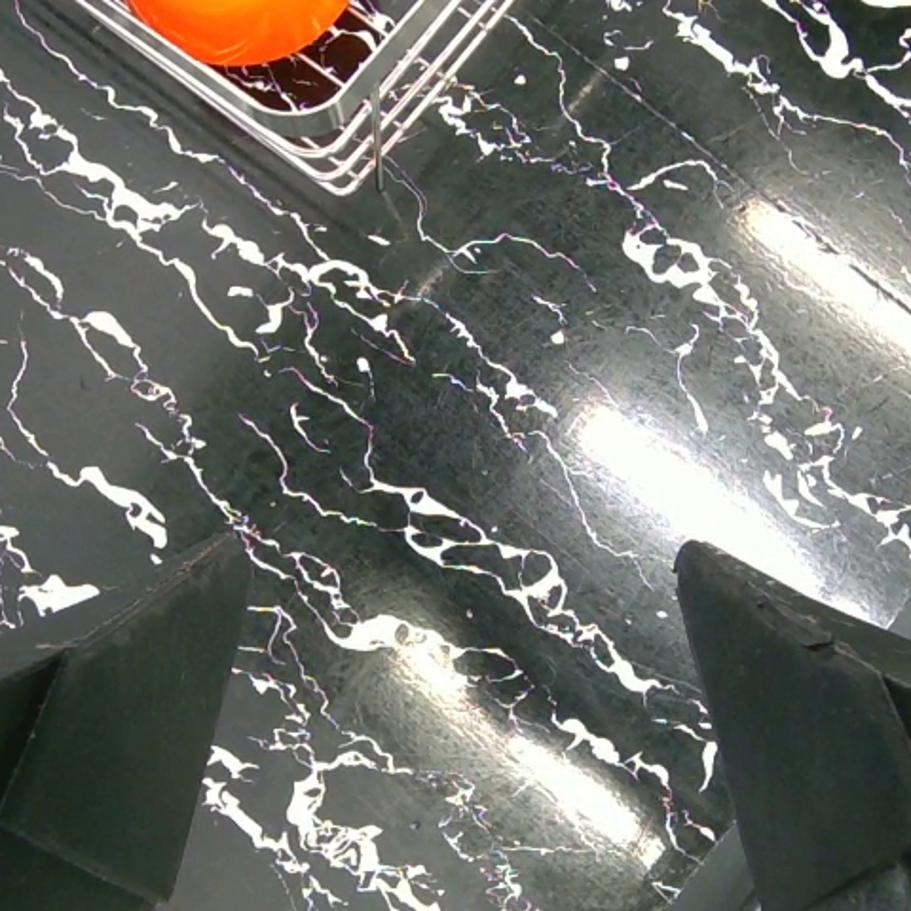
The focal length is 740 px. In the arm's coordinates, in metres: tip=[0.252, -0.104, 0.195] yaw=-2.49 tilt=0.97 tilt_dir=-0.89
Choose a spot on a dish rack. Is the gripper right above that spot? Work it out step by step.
Dish rack: pixel (331, 105)
Going straight down, the gripper lands at: (483, 550)
Gap right in the picture ≈ -0.048 m
Gap up in the picture ≈ 0.140 m
Picture right, in the arm's axes = (cos(yaw), sin(yaw)) = (cos(-2.49), sin(-2.49)) = (-0.795, -0.606)
Picture up, in the arm's axes = (-sin(yaw), cos(yaw)) = (0.606, -0.795)
Move = gap right × picture right + gap up × picture up = -0.048 × (-0.795, -0.606) + 0.140 × (0.606, -0.795) = (0.123, -0.082) m
Goal = tip + move = (0.252, -0.104) + (0.123, -0.082) = (0.375, -0.186) m
Length of the move = √(0.123² + (-0.082)²) = 0.148 m
Lined up (within 0.02 m)? 0.148 ≥ 0.02, so no
